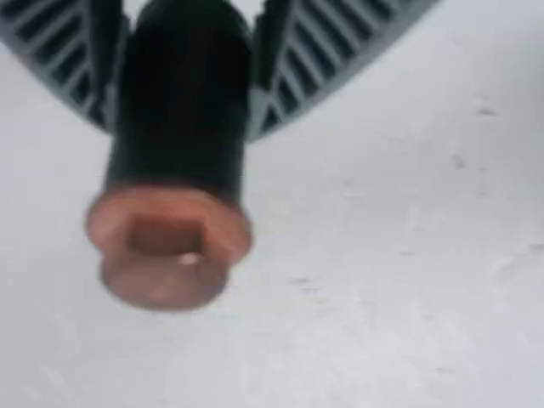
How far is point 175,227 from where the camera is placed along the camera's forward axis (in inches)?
3.64

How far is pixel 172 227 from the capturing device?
9.2cm

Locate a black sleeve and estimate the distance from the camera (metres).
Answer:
(178, 103), 0.098 metres
